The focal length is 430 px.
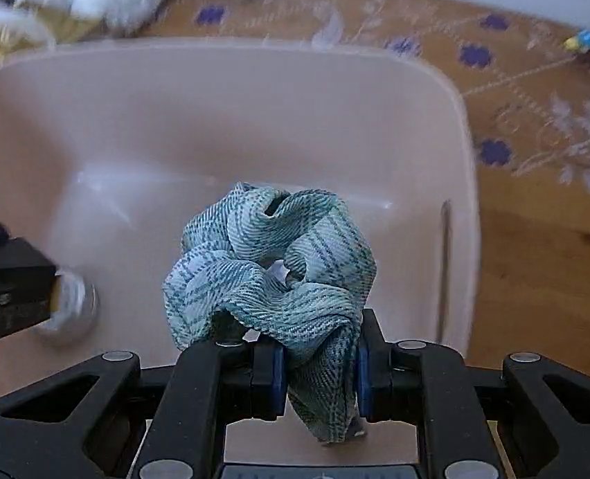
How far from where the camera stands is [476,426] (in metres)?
0.065

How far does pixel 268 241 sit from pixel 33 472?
8.8 centimetres

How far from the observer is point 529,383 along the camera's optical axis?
0.076 metres

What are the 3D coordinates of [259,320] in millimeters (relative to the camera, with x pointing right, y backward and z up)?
(-9, -109, -21)

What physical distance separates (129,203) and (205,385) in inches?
10.30

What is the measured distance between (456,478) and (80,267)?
301 millimetres

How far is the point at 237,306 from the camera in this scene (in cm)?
11.0

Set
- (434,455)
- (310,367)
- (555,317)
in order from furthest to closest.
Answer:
(555,317) → (310,367) → (434,455)

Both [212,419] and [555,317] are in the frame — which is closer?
[212,419]

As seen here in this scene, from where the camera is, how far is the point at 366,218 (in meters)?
0.280

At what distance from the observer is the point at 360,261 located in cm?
12.2

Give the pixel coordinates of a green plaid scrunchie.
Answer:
(269, 264)

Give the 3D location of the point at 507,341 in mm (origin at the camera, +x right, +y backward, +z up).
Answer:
(125, -231, -65)

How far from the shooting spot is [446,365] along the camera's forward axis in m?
0.086

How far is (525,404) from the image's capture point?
0.237ft

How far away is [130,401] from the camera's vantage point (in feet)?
0.278

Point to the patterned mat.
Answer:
[535, 91]

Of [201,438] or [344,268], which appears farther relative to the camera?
[344,268]
